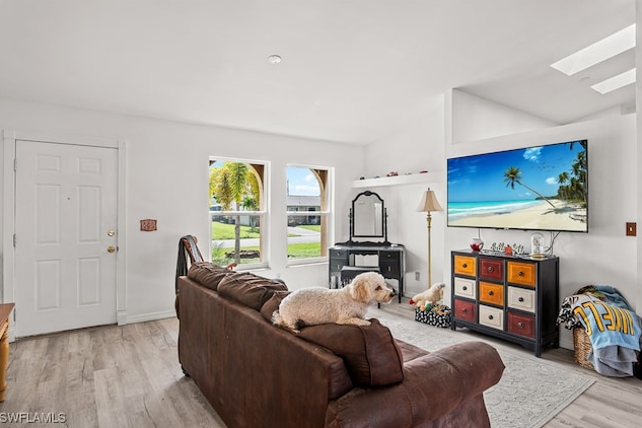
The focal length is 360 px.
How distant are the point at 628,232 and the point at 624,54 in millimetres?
2001

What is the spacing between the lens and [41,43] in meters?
2.77

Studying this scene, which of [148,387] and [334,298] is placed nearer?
[334,298]

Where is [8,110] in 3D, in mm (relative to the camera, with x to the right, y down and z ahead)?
(-3015, -1004, 3429)

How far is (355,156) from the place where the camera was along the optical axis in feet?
19.6

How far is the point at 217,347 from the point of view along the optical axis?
207 centimetres

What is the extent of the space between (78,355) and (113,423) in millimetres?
1314

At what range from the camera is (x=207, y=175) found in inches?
179

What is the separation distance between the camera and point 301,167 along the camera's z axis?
5534mm

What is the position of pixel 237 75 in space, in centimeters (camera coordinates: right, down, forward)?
(-82, -137, 352)

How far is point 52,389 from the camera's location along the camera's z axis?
252 centimetres

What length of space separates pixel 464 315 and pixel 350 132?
9.83 ft

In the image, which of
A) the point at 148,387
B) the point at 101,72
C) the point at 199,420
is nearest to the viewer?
the point at 199,420

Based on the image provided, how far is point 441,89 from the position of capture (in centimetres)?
419

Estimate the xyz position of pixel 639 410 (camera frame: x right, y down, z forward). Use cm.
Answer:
(202, 124, 226)

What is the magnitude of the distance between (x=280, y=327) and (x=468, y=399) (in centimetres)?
84

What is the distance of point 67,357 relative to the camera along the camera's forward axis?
3.08 metres

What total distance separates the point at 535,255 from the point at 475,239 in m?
0.65

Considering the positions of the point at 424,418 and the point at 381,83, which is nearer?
the point at 424,418

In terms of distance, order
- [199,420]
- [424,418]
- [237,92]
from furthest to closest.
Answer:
[237,92] → [199,420] → [424,418]

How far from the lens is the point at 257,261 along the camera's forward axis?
5105 mm

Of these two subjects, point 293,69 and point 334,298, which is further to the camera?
point 293,69

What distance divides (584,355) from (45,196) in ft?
16.9
